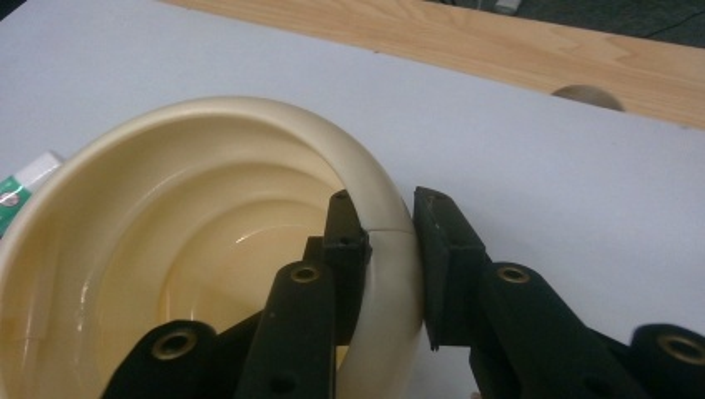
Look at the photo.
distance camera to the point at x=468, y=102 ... 24 centimeters
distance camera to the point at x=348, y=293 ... 8 centimeters
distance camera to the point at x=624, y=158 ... 21 centimeters
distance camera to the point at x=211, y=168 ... 11 centimeters
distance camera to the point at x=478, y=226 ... 20 centimeters
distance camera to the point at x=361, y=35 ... 32 centimeters
